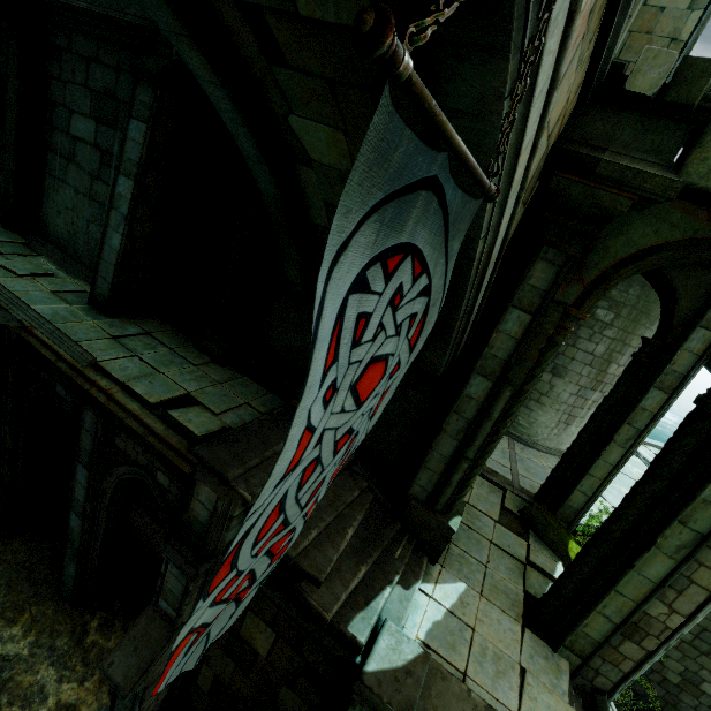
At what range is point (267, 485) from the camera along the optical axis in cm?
181

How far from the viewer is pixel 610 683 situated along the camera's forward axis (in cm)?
598

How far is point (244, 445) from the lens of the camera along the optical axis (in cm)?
626

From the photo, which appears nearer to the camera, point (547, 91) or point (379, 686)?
point (547, 91)

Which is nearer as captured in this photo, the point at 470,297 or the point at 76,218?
the point at 470,297

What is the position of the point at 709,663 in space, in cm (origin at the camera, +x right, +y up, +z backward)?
(847, -737, -868)

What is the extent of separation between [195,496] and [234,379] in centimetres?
311

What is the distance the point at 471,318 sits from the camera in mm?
5703

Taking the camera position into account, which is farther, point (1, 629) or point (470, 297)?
point (1, 629)

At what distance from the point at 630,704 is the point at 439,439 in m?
9.96

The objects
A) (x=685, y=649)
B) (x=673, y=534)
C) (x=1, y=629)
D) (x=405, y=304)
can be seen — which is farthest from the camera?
(x=685, y=649)

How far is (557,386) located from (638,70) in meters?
10.7

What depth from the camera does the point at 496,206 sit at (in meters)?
3.62

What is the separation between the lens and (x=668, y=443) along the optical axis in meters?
5.32

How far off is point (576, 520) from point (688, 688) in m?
4.75

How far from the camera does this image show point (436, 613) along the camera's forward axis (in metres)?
6.05

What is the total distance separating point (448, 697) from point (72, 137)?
14.2 m

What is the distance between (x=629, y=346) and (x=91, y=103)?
17438mm

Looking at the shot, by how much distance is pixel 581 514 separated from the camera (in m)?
9.35

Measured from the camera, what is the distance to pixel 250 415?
726 centimetres

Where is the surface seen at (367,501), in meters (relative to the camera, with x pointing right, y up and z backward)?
(0.22, -2.77, -6.95)

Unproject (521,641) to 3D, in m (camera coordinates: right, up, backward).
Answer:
(2.81, -4.84, -6.16)

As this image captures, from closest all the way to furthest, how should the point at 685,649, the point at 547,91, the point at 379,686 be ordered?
the point at 547,91 < the point at 379,686 < the point at 685,649
